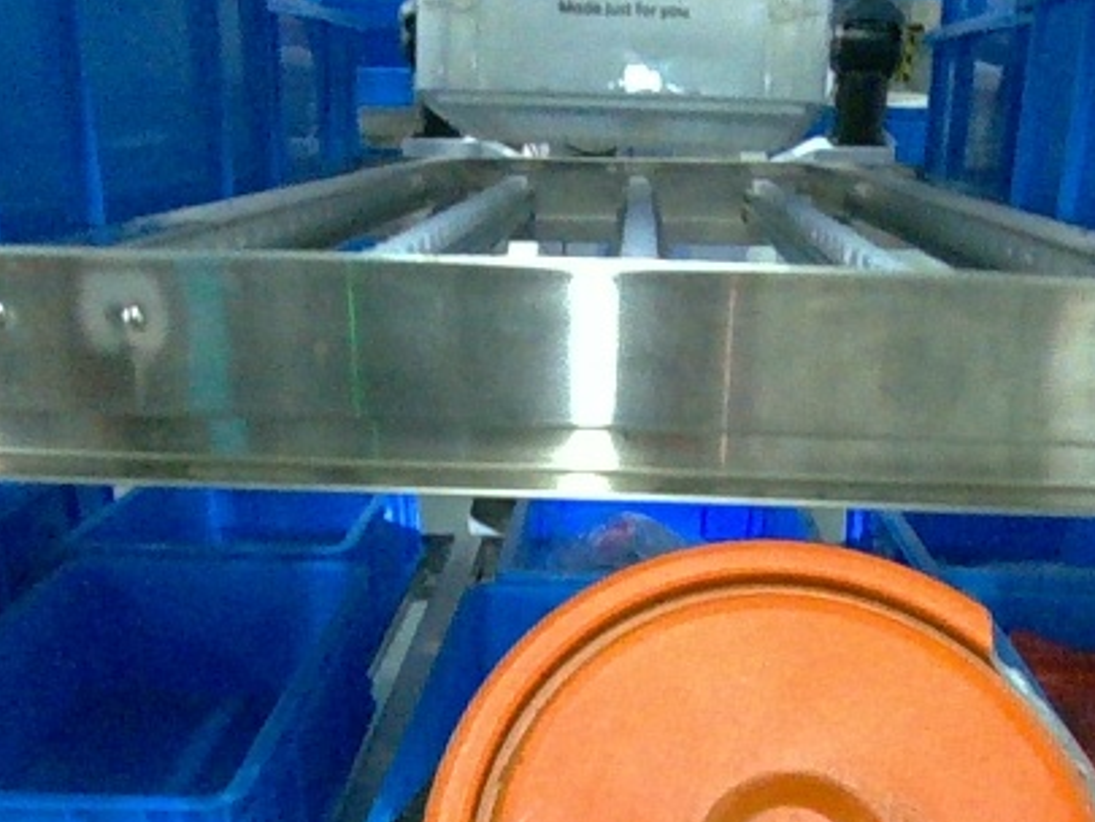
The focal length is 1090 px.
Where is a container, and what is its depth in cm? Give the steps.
Location: (636, 9)
Edges: (420, 10), (831, 10)
Size in the image = 831 - 420 = 411 px
Physical size ~ 36.5 cm
Depth = focal length * physical size / size in the image = 1090 * 36.5 / 411 = 96.8 cm
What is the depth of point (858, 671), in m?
0.068
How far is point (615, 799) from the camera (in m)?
0.067
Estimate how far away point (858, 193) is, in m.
1.108
